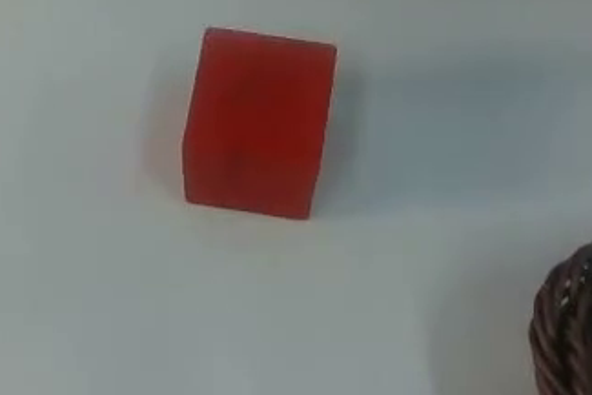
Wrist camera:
Operator: Any idea how wide the red cube is?
1) 69 millimetres
2) 48 millimetres
Robot: 2
